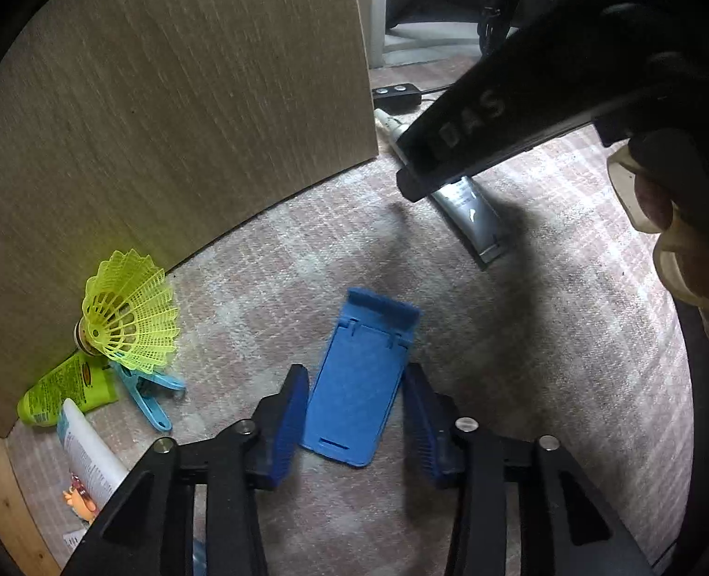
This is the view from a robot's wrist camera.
Give me the depth of pixel (163, 127). Use mm. Reply in plain English.

The camera is separated from pixel (163, 127) by 83 millimeters.

Pixel (543, 451) and pixel (503, 341): which one is nearer to the camera? Reply in plain English.

Comparing pixel (543, 451) with pixel (503, 341), the nearer to the camera is pixel (543, 451).

Need depth of pixel (402, 105) from the camera. Use mm. Reply in plain English.

The estimated depth of pixel (402, 105) from the camera is 171 millimeters.

